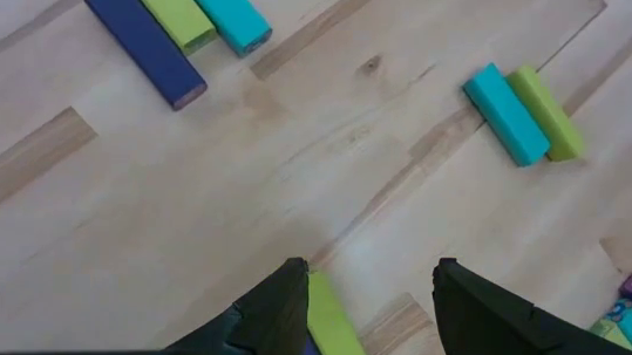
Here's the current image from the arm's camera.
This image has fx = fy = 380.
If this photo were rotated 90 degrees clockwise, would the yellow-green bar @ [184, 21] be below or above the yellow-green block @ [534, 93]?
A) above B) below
A) above
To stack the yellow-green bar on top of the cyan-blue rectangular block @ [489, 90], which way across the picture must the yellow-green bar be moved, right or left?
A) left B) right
B) right
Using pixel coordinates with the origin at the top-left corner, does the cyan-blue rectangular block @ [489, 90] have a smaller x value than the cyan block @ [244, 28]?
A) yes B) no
B) no
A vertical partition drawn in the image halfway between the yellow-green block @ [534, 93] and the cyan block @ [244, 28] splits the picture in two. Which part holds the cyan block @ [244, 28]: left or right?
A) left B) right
A) left
